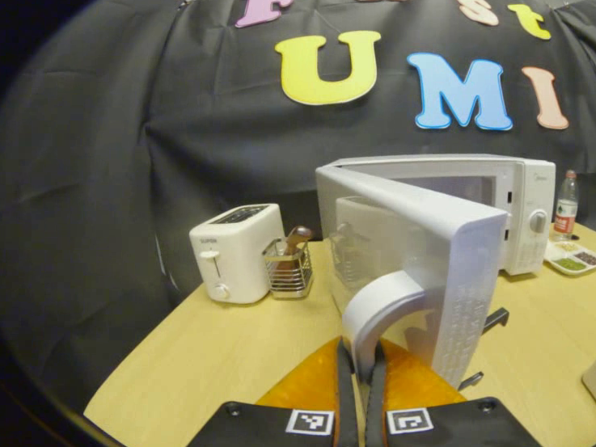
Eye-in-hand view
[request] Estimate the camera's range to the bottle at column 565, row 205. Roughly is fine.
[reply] Around 41 cm.
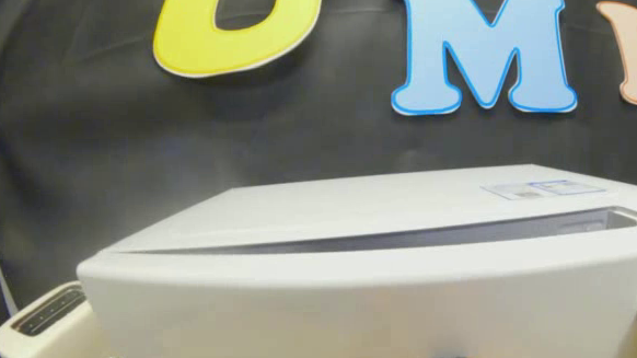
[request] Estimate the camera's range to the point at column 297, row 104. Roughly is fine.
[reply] Around 54 cm.
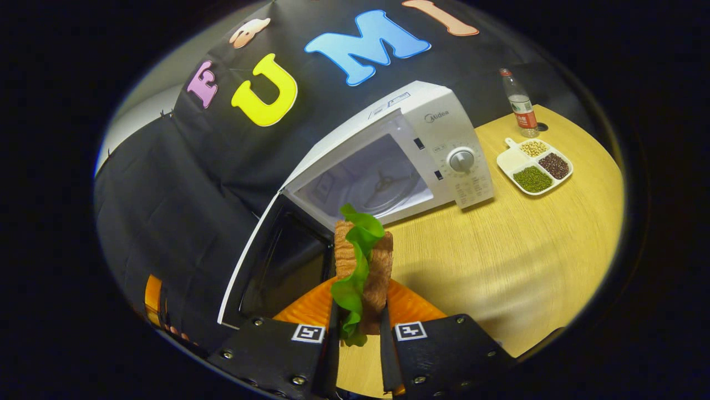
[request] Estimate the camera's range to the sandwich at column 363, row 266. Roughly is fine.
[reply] Around 10 cm.
